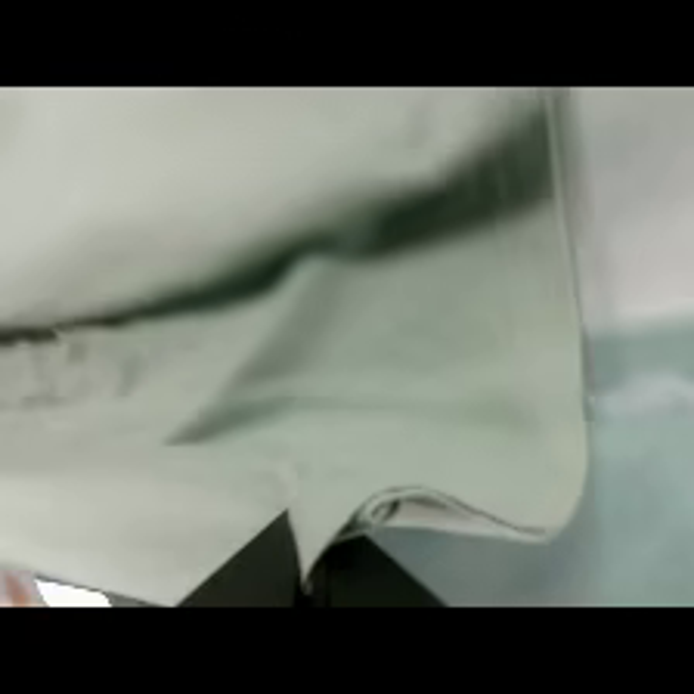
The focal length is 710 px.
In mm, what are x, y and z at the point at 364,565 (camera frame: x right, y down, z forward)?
(13, 38, 150)

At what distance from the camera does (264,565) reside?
15.0cm

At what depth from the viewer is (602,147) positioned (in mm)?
207

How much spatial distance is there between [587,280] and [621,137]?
42 millimetres

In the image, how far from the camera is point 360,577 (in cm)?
14.4

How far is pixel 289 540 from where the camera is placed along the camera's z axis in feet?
0.547

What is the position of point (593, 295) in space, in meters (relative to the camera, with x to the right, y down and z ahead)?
(0.091, -0.028, 0.222)

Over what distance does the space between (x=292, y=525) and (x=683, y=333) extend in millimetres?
126

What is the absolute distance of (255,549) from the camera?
15.9 centimetres

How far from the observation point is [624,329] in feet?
0.716

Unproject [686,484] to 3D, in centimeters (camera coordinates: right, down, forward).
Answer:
(11.9, 3.1, 22.0)

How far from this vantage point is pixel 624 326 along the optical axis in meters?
0.218

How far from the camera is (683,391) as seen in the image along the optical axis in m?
0.212

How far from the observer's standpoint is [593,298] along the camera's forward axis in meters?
0.222

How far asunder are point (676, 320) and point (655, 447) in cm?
4.2
